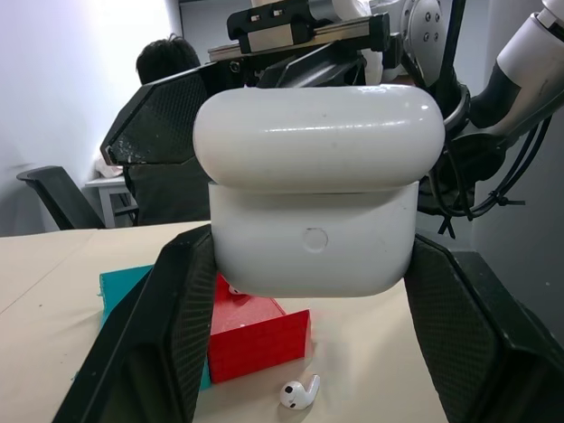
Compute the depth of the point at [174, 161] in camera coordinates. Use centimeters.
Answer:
Approximately 11.9 centimeters.
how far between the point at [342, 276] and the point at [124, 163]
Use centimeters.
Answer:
Looks like 6.7 centimeters.
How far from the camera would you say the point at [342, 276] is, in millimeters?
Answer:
Maybe 84 millimeters.
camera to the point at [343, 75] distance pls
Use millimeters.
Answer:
I'd say 136 millimeters.
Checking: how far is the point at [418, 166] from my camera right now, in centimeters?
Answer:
7.4 centimeters, roughly.
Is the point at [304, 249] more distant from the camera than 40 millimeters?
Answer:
yep
